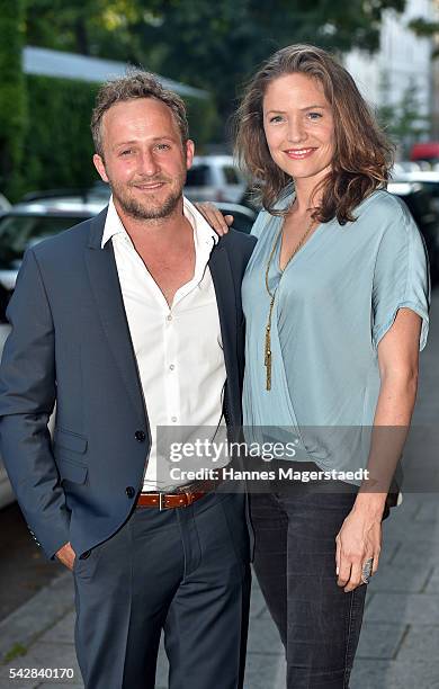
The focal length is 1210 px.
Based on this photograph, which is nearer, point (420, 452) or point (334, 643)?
point (334, 643)

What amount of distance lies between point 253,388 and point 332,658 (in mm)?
705

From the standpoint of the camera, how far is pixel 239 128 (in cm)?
350

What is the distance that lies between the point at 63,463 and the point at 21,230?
25.3ft

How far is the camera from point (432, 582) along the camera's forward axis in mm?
5402

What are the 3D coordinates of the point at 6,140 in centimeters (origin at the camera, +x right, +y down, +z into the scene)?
(-363, -347, 2055)

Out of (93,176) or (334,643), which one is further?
(93,176)

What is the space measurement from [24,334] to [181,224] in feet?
1.78

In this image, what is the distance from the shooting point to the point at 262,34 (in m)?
39.2

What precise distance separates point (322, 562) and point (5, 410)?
903 mm

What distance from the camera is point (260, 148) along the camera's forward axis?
3467 millimetres

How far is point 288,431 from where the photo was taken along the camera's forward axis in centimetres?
306

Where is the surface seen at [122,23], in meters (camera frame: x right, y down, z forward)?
(-3.74, -12.36, 46.47)

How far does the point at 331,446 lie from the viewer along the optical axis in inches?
118

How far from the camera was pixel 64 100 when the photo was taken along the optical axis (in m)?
25.0

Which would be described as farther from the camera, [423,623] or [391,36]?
[391,36]

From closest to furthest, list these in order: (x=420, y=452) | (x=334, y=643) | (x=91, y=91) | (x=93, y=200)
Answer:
1. (x=334, y=643)
2. (x=420, y=452)
3. (x=93, y=200)
4. (x=91, y=91)

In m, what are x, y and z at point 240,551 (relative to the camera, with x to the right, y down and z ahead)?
(0.06, 0.55, 3.23)

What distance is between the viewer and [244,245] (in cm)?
346

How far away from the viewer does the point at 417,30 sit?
1208 inches

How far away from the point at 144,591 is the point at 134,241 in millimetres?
922

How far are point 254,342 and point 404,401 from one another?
448 mm

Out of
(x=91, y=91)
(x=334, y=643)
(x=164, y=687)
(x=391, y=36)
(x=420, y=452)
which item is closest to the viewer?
(x=334, y=643)
